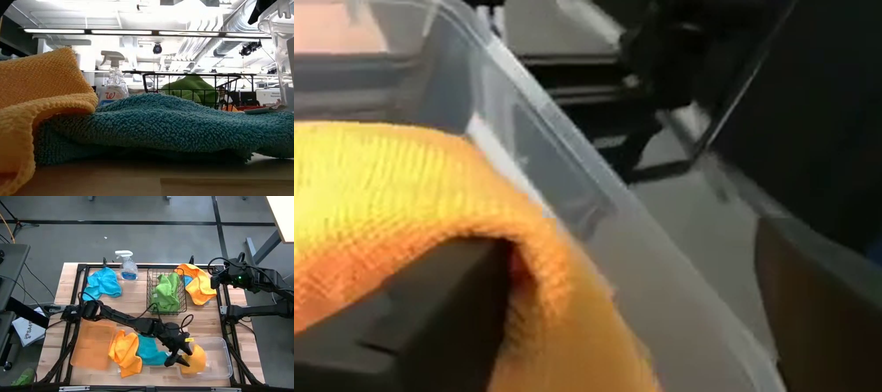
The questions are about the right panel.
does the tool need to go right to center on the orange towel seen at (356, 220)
No
